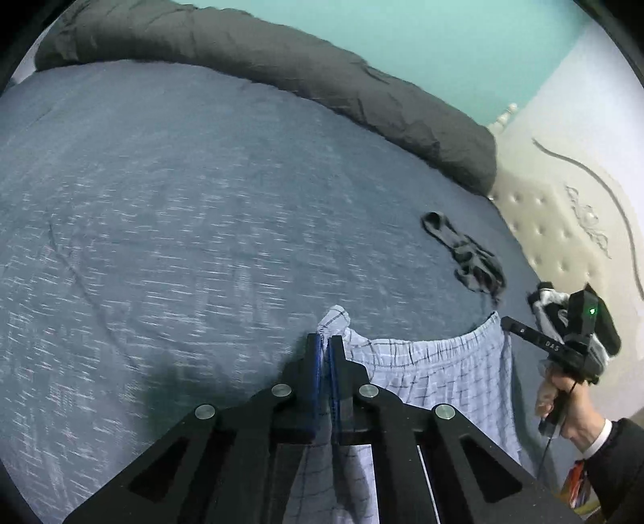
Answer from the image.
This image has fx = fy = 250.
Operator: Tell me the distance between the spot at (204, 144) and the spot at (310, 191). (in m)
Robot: 0.150m
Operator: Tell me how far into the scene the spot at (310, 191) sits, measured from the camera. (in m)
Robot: 0.301m
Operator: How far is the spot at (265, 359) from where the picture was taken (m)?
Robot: 0.157m
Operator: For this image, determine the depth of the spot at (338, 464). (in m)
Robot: 0.125m
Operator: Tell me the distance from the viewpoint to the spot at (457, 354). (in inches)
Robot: 10.1in
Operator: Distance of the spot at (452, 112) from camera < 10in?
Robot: no
